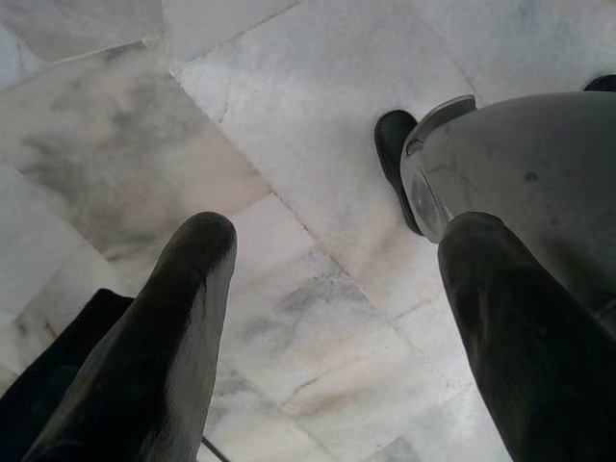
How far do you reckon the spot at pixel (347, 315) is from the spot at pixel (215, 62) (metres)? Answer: 0.431 m
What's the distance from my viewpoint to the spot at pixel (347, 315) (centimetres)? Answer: 63.3 cm
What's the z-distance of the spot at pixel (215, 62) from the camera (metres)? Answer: 0.528 m
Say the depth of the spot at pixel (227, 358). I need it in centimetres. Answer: 66.8 cm
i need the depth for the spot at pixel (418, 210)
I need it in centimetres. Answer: 26.5 cm
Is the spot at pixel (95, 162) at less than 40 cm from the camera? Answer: nope
